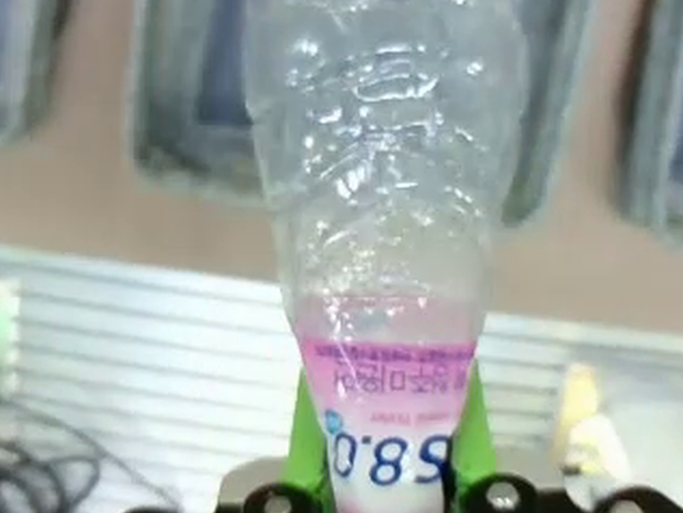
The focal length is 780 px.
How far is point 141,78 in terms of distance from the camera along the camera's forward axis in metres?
0.480

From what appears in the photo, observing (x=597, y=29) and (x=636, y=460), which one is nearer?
(x=597, y=29)

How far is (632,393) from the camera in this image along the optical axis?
0.821 meters

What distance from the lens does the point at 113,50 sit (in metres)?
0.541

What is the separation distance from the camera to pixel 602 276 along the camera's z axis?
0.630m

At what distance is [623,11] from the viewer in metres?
0.552

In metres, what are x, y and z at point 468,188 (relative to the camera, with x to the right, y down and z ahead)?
(0.019, -0.010, 0.119)

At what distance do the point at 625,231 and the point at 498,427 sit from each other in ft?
1.038

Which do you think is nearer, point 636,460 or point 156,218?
point 156,218

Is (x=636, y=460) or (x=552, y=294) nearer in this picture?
(x=552, y=294)

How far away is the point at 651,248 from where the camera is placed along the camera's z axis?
0.624m

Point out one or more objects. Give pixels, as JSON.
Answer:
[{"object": "clear plastic bottle", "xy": [386, 108]}]

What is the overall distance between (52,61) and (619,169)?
44.2 cm

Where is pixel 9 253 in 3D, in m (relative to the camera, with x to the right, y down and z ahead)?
(-0.329, 0.000, 0.735)

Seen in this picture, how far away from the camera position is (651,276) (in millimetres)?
633

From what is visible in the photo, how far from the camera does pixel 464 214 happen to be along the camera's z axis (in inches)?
4.66

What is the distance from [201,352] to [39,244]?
0.245 m

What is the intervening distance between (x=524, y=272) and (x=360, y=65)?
1.724ft
